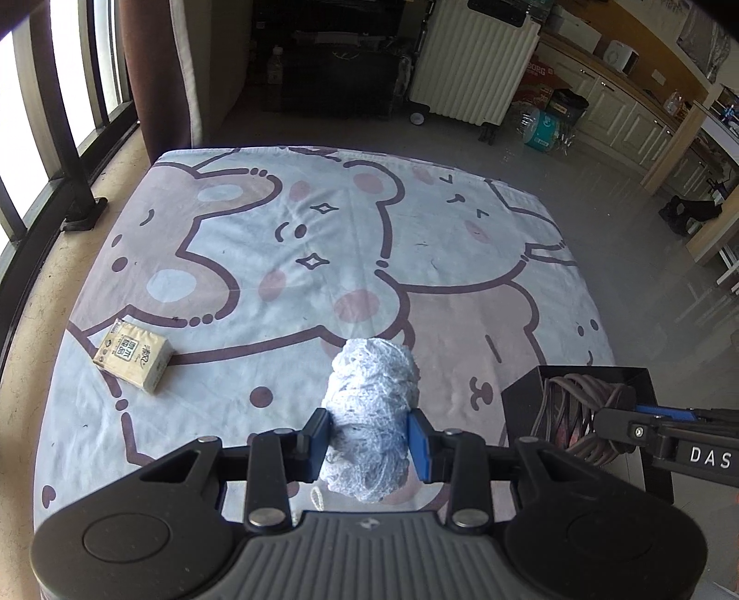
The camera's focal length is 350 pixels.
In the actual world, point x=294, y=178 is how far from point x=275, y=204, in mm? 66 millimetres.
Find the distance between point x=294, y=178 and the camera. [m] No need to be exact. 0.46 metres.
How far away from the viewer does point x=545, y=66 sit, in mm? 1014 millimetres.
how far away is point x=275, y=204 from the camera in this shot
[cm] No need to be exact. 43 centimetres.
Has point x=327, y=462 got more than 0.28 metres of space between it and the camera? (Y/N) N.
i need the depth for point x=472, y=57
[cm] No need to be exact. 79 centimetres.
